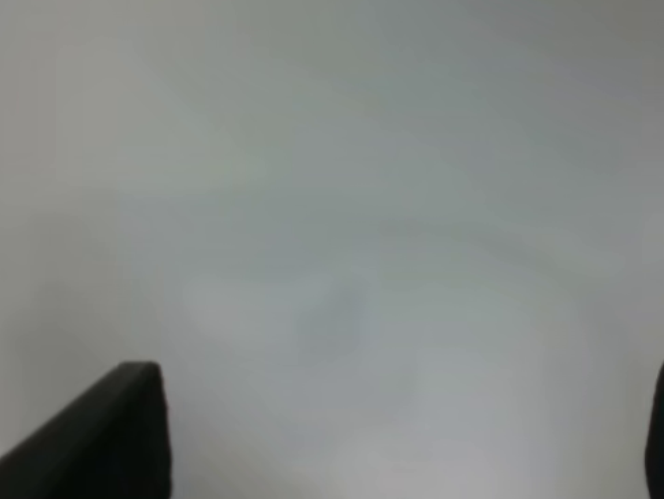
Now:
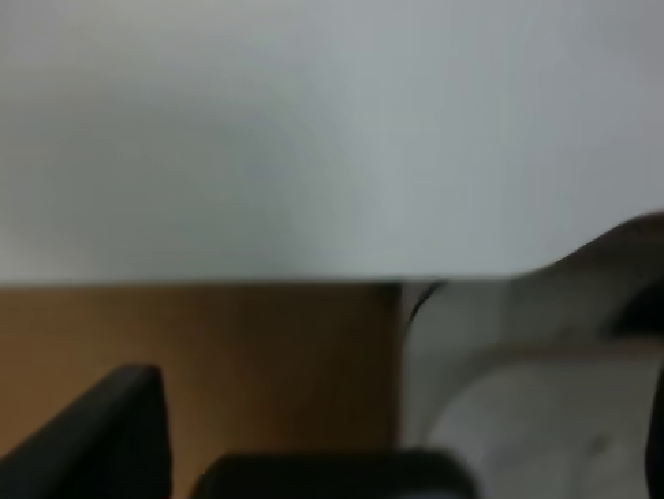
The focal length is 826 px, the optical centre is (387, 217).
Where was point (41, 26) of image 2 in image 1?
out of view
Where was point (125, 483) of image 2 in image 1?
on the gripper
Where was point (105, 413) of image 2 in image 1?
on the gripper
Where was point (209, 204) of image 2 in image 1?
out of view
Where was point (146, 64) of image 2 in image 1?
out of view
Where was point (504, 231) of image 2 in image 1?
out of view
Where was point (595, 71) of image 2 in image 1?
out of view
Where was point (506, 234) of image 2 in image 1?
out of view
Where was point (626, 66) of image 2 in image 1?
out of view
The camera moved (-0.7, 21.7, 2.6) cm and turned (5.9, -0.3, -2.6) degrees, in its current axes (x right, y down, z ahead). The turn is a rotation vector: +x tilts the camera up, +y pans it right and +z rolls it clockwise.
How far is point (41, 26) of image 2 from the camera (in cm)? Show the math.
In image 1: out of view, so can't triangulate
Depth ~ 24.5 cm
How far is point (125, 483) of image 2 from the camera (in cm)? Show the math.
In image 1: it moves with the camera, so can't triangulate
Depth ~ 10.7 cm
